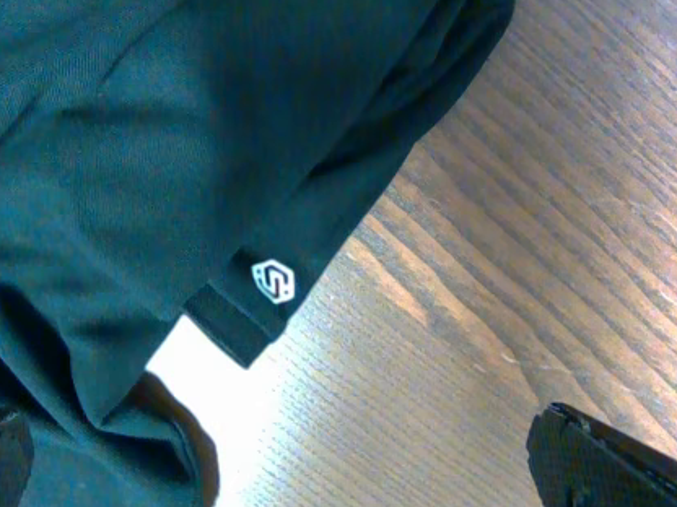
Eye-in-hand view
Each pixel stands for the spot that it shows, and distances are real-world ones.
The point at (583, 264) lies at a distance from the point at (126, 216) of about 0.181 meters.
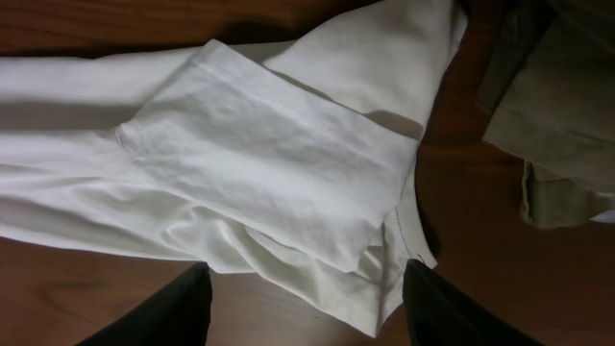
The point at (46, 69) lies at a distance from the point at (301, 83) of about 0.203 meters.
